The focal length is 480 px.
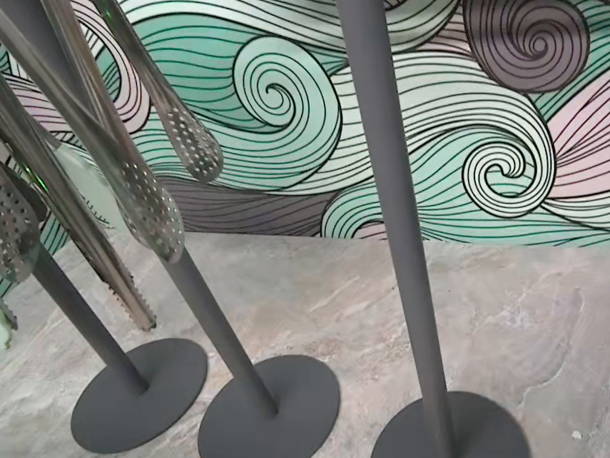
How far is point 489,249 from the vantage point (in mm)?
585

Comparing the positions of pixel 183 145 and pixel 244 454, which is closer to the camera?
pixel 183 145

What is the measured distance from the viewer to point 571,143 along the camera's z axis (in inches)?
19.98

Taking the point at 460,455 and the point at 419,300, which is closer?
the point at 419,300

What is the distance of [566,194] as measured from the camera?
0.537 meters

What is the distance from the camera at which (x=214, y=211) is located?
0.816 meters

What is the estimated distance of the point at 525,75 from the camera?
1.636 feet

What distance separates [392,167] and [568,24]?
0.345 m

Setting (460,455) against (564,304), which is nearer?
(460,455)

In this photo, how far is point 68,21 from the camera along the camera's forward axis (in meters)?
0.295

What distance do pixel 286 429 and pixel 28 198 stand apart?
0.271m

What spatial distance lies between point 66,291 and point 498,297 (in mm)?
435

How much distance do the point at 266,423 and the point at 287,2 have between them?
1.404 feet

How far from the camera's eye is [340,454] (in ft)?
1.412

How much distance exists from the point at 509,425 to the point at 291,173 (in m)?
0.442

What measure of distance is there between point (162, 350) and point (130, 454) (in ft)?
0.417

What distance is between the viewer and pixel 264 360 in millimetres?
549

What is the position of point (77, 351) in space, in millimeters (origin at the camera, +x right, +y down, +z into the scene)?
(-262, 142, 655)

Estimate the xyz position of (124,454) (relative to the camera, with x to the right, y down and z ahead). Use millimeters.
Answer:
(-168, 206, 506)

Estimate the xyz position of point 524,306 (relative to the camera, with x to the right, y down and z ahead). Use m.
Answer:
(0.247, 0.080, 0.497)

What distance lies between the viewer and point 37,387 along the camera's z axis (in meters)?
0.621

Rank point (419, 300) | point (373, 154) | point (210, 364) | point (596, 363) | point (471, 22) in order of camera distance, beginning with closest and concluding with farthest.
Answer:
1. point (373, 154)
2. point (419, 300)
3. point (596, 363)
4. point (471, 22)
5. point (210, 364)

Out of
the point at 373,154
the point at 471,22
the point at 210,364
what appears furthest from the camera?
the point at 210,364
